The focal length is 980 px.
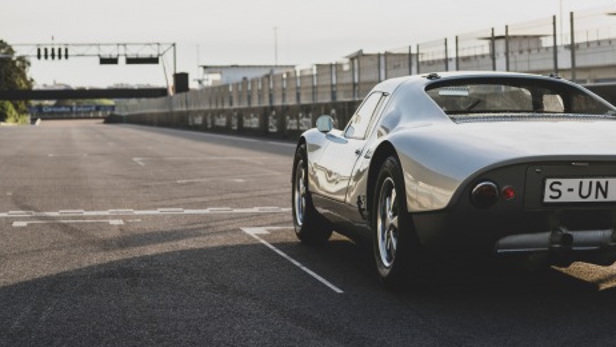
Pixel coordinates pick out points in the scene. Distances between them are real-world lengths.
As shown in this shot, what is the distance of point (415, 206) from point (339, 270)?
1.49 metres

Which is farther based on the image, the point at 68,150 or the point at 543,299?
the point at 68,150

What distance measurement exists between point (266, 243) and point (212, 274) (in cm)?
144

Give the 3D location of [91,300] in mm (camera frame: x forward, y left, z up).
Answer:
(5612, 1213, -714)

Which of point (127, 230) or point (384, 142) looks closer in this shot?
point (384, 142)

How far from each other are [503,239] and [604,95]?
1171 centimetres

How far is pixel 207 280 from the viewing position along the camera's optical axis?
20.2ft

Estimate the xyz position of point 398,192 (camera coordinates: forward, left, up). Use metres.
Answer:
(5.36, -0.49, -0.11)

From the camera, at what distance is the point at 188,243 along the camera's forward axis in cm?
787

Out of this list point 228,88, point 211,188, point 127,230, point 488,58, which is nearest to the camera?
point 127,230

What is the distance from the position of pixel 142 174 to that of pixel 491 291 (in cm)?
1184

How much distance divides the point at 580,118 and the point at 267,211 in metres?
4.99

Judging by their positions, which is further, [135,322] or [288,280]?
[288,280]

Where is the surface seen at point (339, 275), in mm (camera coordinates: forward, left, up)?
(6267, -200, -648)

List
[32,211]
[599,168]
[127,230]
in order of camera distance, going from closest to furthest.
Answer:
1. [599,168]
2. [127,230]
3. [32,211]

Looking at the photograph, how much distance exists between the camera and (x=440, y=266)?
6546 millimetres

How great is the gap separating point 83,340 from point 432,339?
1.62m

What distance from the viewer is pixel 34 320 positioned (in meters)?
5.11

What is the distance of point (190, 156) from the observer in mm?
22705

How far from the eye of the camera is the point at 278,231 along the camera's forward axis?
28.1ft

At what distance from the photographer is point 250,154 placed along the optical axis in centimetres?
2332

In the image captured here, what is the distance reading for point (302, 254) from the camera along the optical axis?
23.8 feet

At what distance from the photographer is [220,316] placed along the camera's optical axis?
509cm
